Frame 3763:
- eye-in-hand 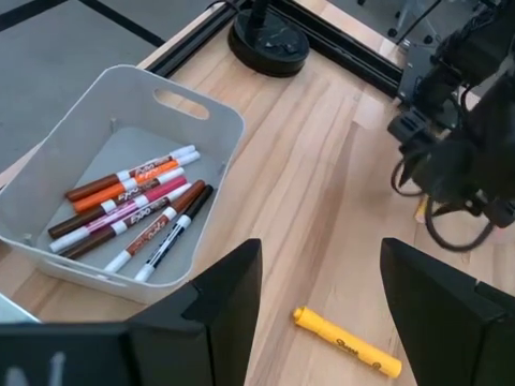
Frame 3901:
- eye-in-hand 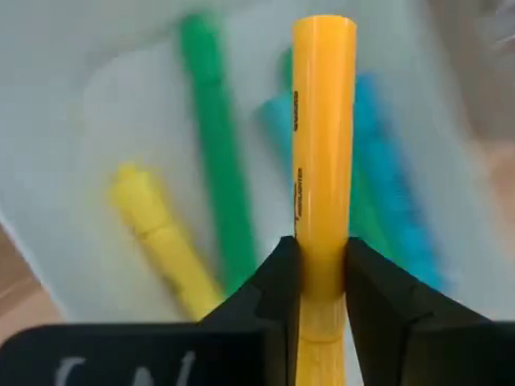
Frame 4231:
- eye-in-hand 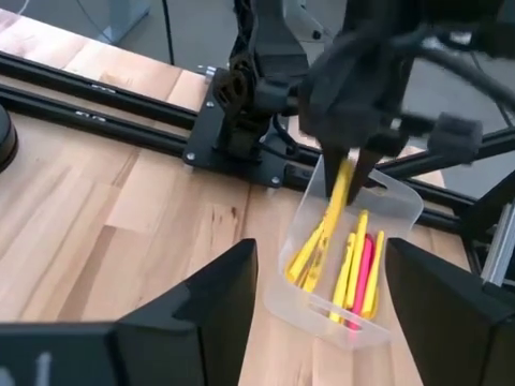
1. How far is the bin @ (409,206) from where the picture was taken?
0.416 metres.
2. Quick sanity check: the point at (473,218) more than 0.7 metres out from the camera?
No.
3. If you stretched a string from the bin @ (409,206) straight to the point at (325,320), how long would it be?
0.182 metres.
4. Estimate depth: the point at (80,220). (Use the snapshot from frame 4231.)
0.367 metres.
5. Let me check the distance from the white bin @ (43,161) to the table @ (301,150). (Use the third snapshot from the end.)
0.292 metres.
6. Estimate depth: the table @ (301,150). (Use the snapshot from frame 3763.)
0.470 metres.
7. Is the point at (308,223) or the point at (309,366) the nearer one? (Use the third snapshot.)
The point at (309,366).
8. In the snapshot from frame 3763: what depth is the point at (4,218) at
0.256 metres.
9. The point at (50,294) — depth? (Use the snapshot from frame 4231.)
0.318 metres.
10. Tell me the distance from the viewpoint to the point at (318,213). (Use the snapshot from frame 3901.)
0.094 metres.
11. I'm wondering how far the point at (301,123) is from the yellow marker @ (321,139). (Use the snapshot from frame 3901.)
0.007 metres.
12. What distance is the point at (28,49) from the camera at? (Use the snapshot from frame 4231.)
0.489 metres.
